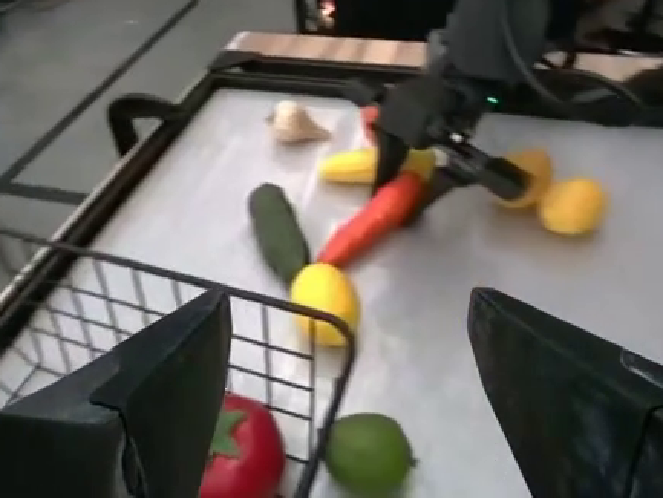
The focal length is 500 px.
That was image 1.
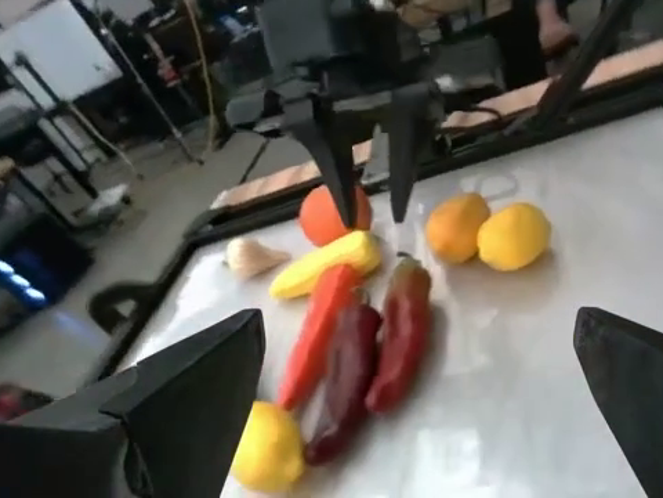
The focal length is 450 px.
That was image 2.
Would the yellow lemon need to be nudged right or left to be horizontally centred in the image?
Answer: Left
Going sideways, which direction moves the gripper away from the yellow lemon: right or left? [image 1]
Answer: Left
